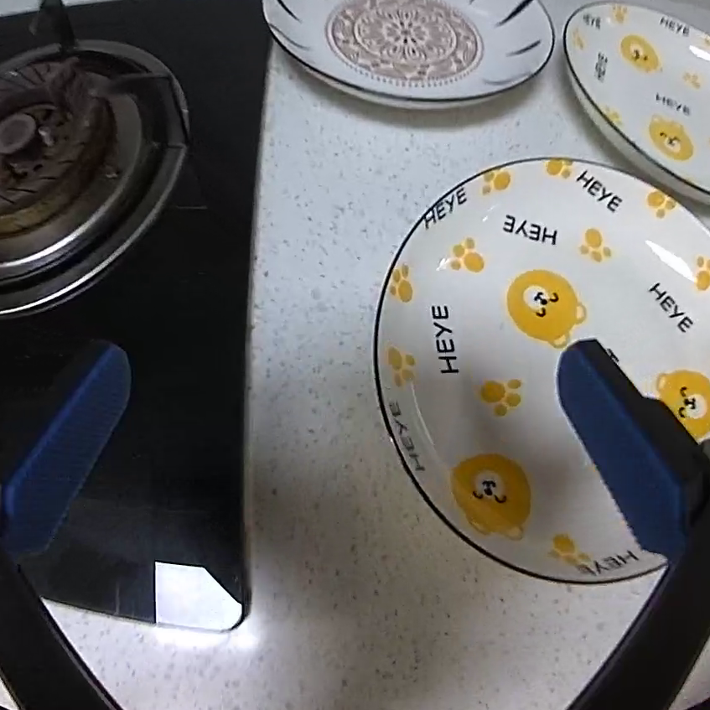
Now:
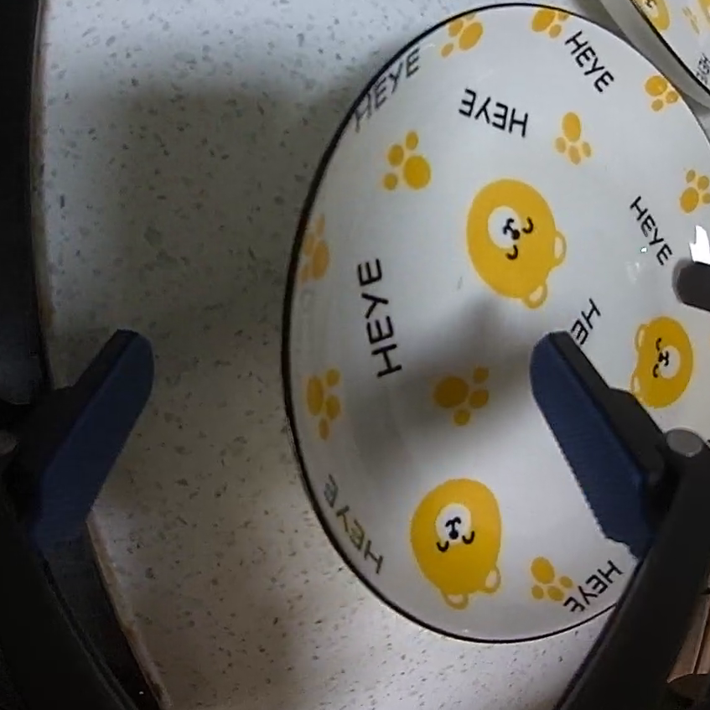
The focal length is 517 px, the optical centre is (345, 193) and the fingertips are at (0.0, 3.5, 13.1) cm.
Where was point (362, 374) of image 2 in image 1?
[430, 366]
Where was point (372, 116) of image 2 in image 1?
[437, 223]
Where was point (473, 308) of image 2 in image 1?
[511, 343]
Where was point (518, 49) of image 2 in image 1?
[540, 188]
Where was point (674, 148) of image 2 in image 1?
[681, 243]
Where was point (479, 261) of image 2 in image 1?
[516, 316]
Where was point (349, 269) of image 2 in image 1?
[426, 307]
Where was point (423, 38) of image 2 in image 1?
[467, 182]
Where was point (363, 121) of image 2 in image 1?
[430, 225]
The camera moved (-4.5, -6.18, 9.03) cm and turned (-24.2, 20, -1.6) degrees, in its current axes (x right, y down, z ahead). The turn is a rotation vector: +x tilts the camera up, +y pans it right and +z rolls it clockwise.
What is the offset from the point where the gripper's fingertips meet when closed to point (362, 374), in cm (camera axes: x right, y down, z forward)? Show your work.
In image 1: (430, 366)
Lens distortion: small
Corrected for the turn = (430, 366) rotated by (24.2, -20, 1.6) degrees = (244, 139)
Shift in y = 139 - 374 = -235 px
Pixels from centre = 139 - 193 = -54 px
Depth = (focal length · move down - pixels from centre · move ahead) / shift = (517 · (-6.18) - (-54) · 9.03) / (-235) = (-3195.06 - (-487.62)) / (-235) = -2707.44 / (-235) = 11.5 cm
Right of the camera ≈ 0.4 cm
Down from the camera ≈ 4.2 cm
Offset = (right, down, depth) - fingertips = (0.4, 4.2, 11.5) - (0.0, 3.5, 13.1) = (0.4, 0.7, -1.6) cm
Between the fingers? yes
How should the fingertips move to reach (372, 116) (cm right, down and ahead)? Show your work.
In image 1: (437, 223)
Lens distortion: small
Corrected for the turn = (437, 223) rotated by (24.2, -20, 1.6) degrees = (254, -6)
Shift in y = -6 - 116 = -122 px
Pixels from centre = -6 - 193 = -199 px
Depth = (focal length · move down - pixels from centre · move ahead) / shift = (517 · (-6.18) - (-199) · 9.03) / (-122) = (-3195.06 - (-1796.97)) / (-122) = -1398.09 / (-122) = 11.5 cm
Right of the camera = (x - centre x) · depth / focal length = (372 - 345) · 11.5 / 517 = 0.6 cm
Down from the camera = (y - centre y) · depth / focal length = (116 - 193) · 11.5 / 517 = -1.7 cm
Offset = (right, down, depth) - fingertips = (0.6, -1.7, 11.5) - (0.0, 3.5, 13.1) = (0.6, -5.2, -1.6) cm
Between the fingers? no
